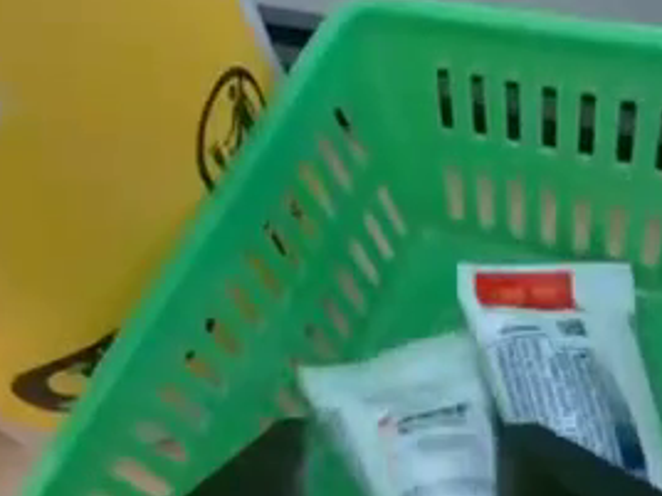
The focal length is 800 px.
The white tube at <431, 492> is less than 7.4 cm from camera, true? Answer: no
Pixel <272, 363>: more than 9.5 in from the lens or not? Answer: no
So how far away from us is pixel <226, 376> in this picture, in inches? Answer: 5.4
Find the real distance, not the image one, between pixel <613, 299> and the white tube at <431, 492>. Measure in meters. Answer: 0.053
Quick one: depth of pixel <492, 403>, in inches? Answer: 5.2
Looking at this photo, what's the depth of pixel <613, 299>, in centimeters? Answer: 14.8
